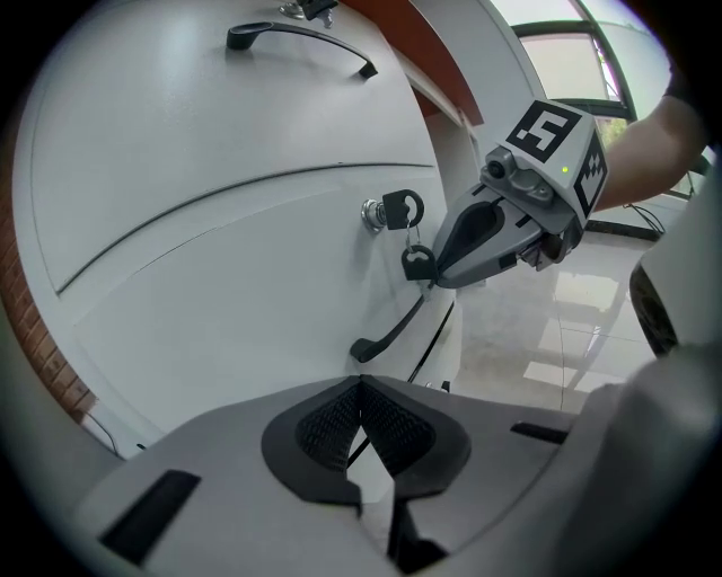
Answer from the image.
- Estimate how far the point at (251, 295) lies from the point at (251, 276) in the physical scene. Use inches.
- 0.3 inches
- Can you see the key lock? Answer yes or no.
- yes
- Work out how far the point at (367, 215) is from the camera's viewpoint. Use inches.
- 4.6 inches
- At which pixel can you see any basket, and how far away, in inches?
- I can't find the basket in this picture.
